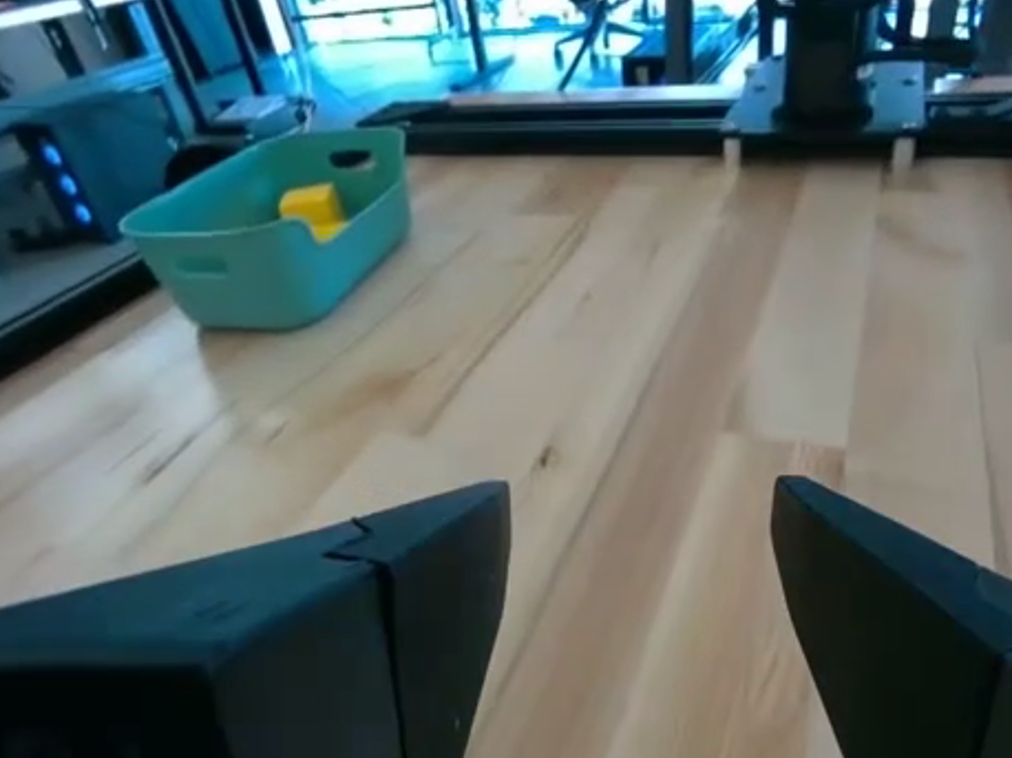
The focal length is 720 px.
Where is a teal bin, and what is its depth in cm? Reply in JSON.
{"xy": [244, 268], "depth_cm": 34.8}
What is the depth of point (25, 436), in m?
0.319
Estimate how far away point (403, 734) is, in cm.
6.2
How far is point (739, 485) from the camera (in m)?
0.241
